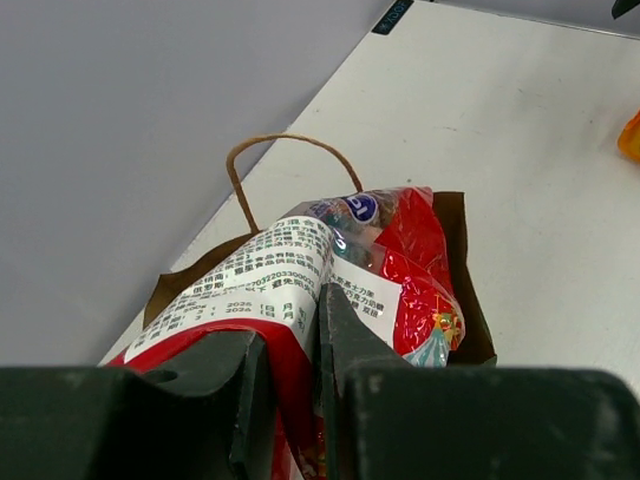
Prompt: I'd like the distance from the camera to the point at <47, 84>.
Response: roughly 0.416 metres

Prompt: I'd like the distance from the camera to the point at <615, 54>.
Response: roughly 0.701 metres

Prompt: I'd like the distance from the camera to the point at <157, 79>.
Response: roughly 0.513 metres

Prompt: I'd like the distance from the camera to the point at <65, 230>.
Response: roughly 0.490 metres

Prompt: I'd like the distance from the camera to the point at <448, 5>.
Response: roughly 0.834 metres

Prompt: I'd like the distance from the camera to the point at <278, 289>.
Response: roughly 0.122 metres

